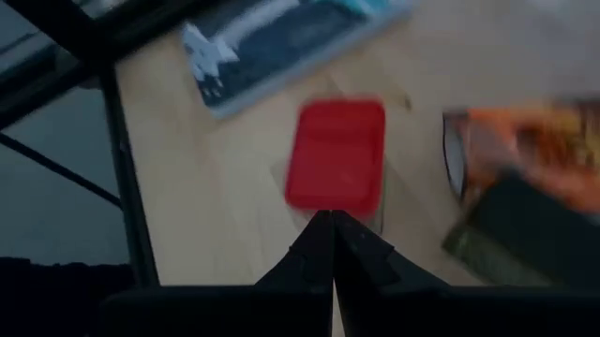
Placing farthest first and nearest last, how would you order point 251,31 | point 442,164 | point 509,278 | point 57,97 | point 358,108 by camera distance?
point 57,97 → point 251,31 → point 442,164 → point 358,108 → point 509,278

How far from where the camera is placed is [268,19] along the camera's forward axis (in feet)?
1.04

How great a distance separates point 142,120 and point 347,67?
0.22 metres

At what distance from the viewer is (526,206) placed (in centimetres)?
12.6

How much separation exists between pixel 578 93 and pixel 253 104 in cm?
25.6

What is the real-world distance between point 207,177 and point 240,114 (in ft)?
0.22

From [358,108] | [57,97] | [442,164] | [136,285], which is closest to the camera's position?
[358,108]

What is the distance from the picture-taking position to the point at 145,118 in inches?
12.59

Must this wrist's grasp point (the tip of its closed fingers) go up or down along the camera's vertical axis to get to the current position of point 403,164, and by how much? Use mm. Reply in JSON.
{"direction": "up", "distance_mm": 23}

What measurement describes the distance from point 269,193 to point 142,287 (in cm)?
12.9

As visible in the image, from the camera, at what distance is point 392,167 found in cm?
23.1

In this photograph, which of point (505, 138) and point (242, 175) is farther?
point (242, 175)

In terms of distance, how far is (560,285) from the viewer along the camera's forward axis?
0.371 ft

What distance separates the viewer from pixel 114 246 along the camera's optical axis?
0.893 ft

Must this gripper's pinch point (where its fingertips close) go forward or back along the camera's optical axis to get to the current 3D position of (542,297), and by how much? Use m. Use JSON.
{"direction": "back", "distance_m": 0.075}

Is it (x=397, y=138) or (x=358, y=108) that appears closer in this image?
(x=358, y=108)

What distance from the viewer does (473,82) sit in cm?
24.1

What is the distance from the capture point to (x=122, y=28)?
363 millimetres

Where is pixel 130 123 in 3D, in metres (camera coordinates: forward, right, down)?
(0.322, -0.182, -0.050)

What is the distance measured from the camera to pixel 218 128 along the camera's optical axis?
289mm

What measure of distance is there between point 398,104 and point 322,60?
0.278 ft

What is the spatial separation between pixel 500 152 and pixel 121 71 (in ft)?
1.30

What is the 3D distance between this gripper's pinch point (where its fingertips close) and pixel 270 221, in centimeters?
13.6

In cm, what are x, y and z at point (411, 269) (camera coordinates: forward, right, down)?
(6.4, 2.3, 2.1)

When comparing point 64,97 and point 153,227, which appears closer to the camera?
point 153,227

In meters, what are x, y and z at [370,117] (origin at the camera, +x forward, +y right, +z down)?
(0.161, 0.037, -0.028)

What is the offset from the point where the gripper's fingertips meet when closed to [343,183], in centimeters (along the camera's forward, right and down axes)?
(4.2, 1.1, -1.2)
